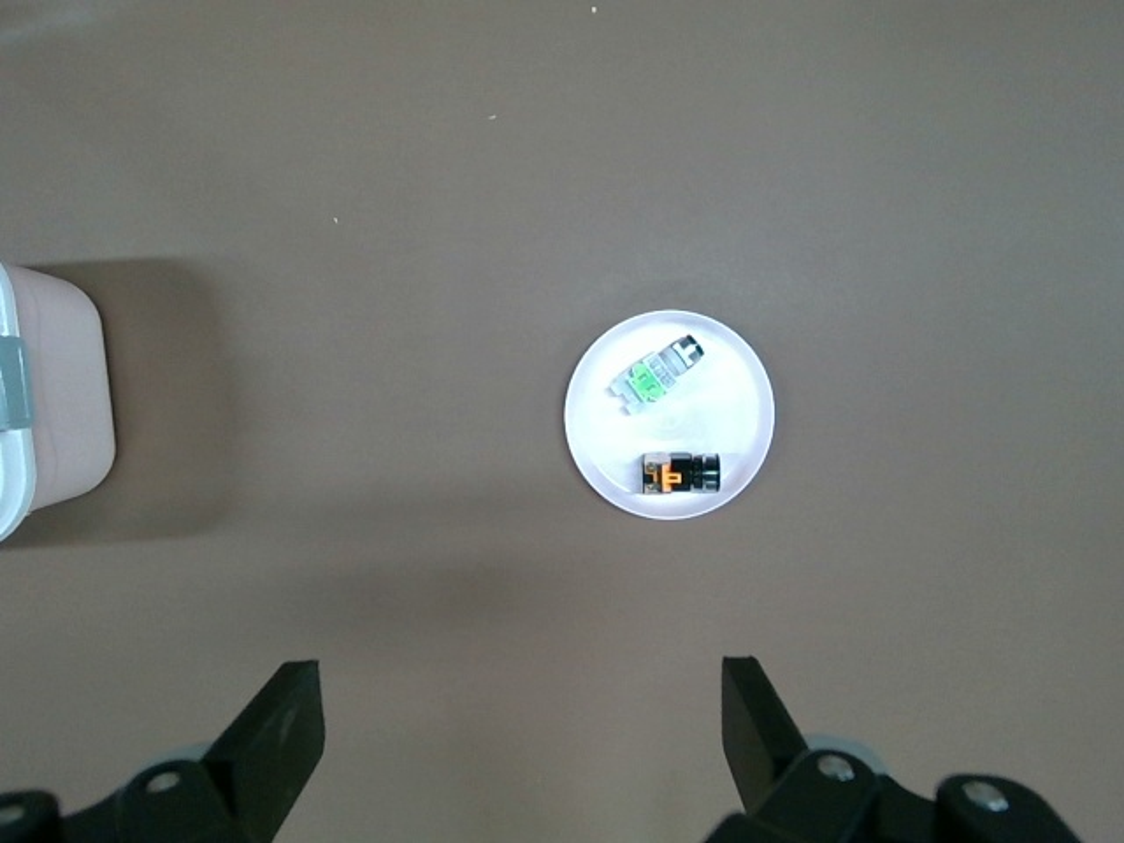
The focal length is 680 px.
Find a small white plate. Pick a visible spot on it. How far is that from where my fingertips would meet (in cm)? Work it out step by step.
Where the fingertips would meet: at (521, 671), depth ≈ 16.4 cm
Small white plate: at (715, 411), depth ≈ 61.2 cm
Ahead = object depth − fingertip depth = 61.2 − 16.4 = 44.8 cm
Right of the fingertips ≈ 14.5 cm
Down from the fingertips ≈ -7.1 cm
Straight-line distance = √(ahead² + right² + down²) = √(44.8² + 14.5² + (-7.1)²) = 47.6 cm
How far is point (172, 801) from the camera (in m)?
0.098
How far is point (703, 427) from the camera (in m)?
0.614
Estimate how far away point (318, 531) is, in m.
0.627
